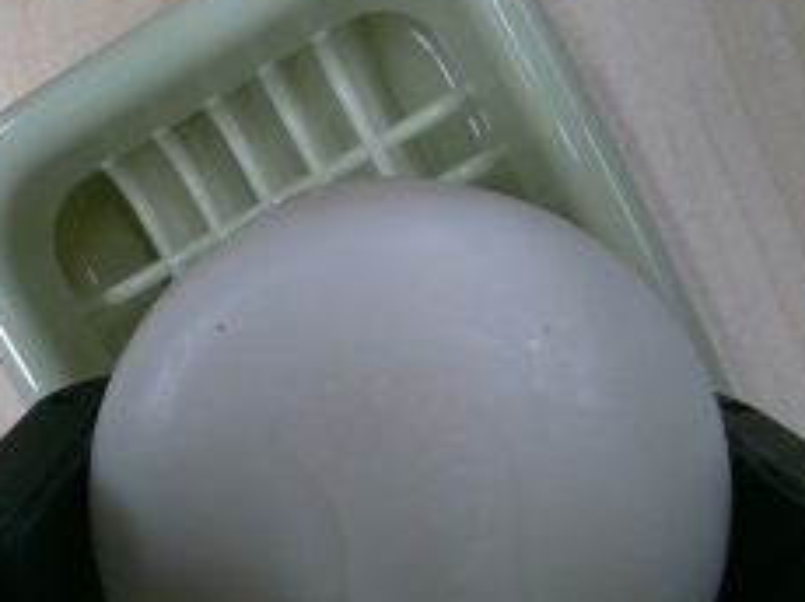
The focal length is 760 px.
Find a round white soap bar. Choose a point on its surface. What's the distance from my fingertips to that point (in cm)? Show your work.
Where the fingertips would meet: pixel (370, 411), depth ≈ 11.2 cm
Round white soap bar: pixel (411, 470), depth ≈ 6.7 cm
Ahead = object depth - fingertip depth = 6.7 - 11.2 = -4.5 cm
Right of the fingertips ≈ 0.0 cm
Down from the fingertips ≈ 0.3 cm
Straight-line distance = √(ahead² + right² + down²) = √((-4.5)² + 0.0² + 0.3²) = 4.5 cm
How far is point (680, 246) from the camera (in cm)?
12.8
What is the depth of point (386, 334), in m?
0.066
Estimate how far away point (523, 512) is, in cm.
6.7
